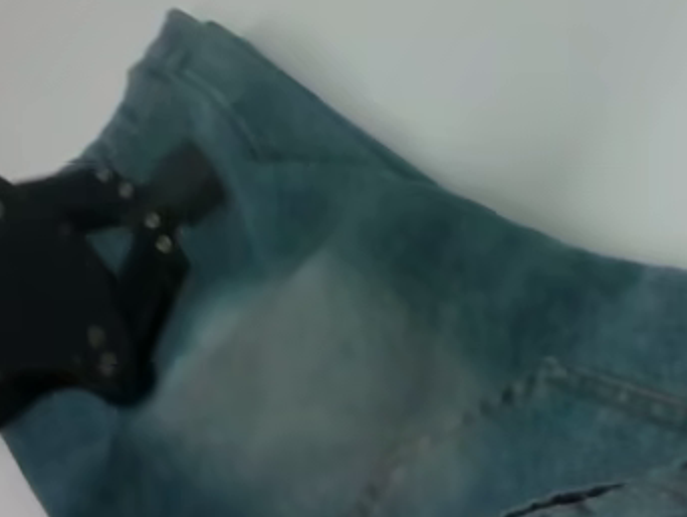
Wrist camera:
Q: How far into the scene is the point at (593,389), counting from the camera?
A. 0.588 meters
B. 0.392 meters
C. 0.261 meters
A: B.
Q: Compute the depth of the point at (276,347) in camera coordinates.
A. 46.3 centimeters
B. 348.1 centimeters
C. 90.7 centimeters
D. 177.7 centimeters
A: A.
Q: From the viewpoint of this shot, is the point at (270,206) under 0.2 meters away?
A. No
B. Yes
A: A.
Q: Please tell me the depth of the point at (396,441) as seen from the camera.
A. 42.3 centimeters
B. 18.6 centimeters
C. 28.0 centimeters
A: A.
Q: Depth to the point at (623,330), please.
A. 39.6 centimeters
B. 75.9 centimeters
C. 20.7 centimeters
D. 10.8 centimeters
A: A.
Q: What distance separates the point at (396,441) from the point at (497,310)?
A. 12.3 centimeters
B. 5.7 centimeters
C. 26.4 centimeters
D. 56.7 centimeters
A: B.
